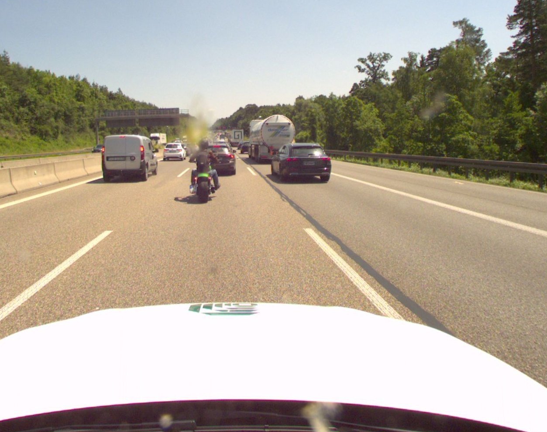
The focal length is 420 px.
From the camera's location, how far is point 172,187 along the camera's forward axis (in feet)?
47.2

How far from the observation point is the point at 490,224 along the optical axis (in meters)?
8.19

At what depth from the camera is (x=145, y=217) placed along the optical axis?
28.7ft

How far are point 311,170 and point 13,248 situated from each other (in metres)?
11.0

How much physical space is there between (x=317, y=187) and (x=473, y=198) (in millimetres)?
4471

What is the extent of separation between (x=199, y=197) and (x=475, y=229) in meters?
5.94

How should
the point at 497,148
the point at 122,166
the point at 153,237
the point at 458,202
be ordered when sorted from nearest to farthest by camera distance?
the point at 153,237 → the point at 458,202 → the point at 122,166 → the point at 497,148

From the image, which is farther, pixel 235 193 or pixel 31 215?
pixel 235 193

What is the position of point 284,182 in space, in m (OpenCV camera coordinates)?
(0.39, -1.31, 16.08)

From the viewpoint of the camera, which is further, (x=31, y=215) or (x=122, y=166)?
(x=122, y=166)

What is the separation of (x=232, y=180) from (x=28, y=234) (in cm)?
1068

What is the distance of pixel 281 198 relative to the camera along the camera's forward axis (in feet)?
38.2

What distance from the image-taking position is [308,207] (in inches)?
400

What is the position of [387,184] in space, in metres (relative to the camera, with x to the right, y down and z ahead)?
(3.81, -1.14, 15.12)

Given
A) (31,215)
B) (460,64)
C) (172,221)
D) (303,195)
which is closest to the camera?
(172,221)

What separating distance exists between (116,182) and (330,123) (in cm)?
6599

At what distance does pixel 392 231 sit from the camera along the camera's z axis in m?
7.57

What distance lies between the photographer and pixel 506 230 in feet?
25.4

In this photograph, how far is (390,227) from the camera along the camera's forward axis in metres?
7.83

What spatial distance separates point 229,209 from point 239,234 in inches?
107

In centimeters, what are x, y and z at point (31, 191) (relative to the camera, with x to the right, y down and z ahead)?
(-797, -76, 1315)

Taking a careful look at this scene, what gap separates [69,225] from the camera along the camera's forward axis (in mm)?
7833
